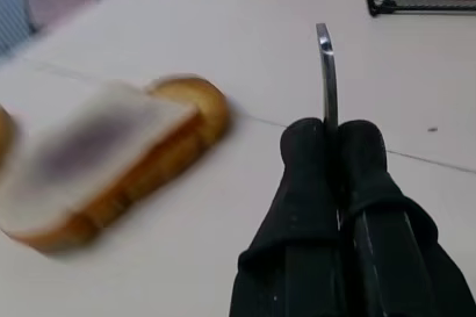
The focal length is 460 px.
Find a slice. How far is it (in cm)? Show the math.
Location: (81, 174)
Edge pixels: (6, 232), (205, 81)
Apparent size = sqrt((205 - 6)^2 + (232 - 81)^2) = 250 px
Real size: about 16.6 cm
Distance from the camera = focal length * real size / apparent size = 460 * 16.6 / 250 = 30.5 cm
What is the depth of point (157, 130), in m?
0.30
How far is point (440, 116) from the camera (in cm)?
27.5
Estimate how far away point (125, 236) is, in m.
0.28
